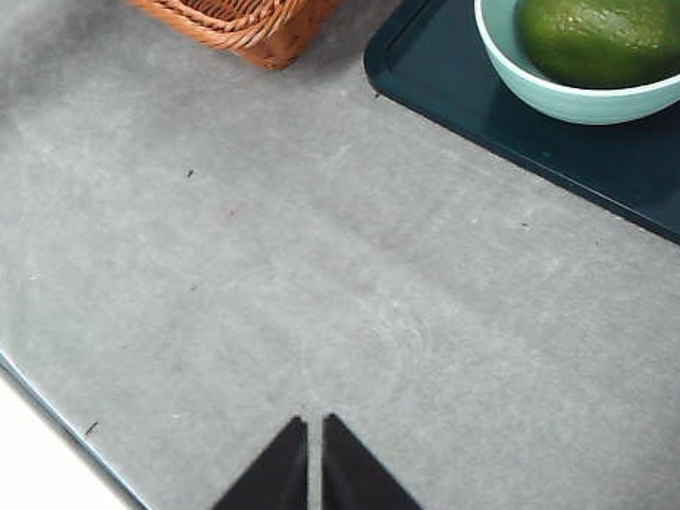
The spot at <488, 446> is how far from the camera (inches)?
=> Approx. 11.7 inches
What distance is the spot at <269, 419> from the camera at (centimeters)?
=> Approx. 32.6 centimeters
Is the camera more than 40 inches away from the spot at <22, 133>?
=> Nope
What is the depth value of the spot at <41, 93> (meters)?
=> Approx. 0.467 meters
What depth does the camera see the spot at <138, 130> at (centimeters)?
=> Approx. 43.0 centimeters
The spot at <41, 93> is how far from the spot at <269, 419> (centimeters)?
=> Approx. 29.9 centimeters
